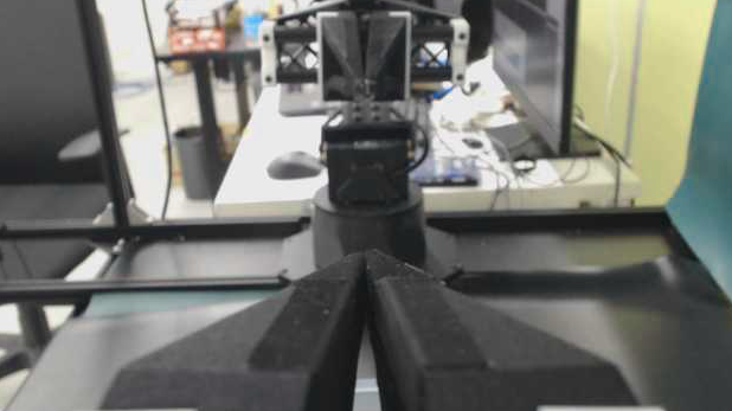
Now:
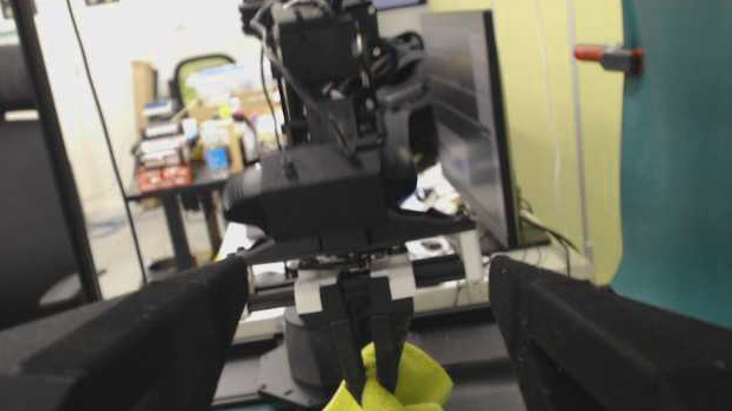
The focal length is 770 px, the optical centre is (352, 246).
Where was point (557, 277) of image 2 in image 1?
on the gripper
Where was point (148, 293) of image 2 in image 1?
on the gripper
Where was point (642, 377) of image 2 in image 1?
on the gripper
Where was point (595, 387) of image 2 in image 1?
on the gripper
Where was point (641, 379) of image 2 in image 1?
on the gripper
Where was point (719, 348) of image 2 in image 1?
on the gripper
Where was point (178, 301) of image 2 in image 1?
on the gripper
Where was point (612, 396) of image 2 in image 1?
on the gripper
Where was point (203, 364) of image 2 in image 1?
on the gripper
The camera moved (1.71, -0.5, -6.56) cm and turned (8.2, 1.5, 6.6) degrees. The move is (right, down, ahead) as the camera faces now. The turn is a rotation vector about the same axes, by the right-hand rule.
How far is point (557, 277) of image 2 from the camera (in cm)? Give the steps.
Match in image 1: it moves with the camera, so can't triangulate
Depth by eye: about 13.2 cm
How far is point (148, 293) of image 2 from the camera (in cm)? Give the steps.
Match in image 1: it moves with the camera, so can't triangulate
Depth by eye: about 12.2 cm
